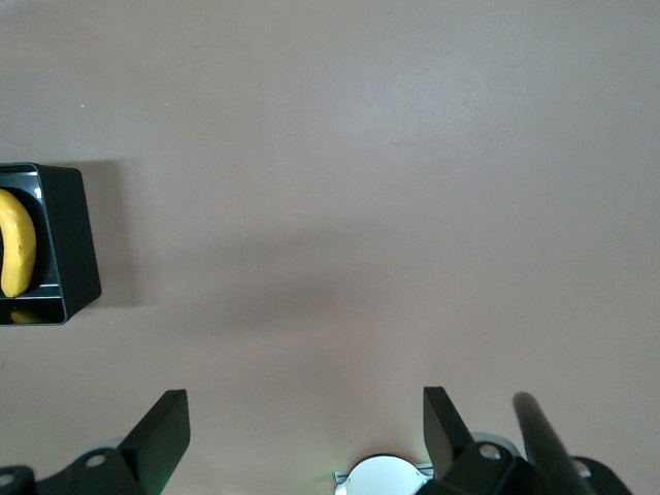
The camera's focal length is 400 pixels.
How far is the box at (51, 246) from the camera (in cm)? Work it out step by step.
Real size ≈ 24.4 cm
Opposite edges: (51, 166), (51, 325)
Size in the image = 325 − 166 = 159 px
Distance = focal length × real size ÷ size in the image = 400 × 24.4 ÷ 159 = 61.4 cm
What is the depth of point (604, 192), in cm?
61.0
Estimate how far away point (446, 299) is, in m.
0.66
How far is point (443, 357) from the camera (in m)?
0.68
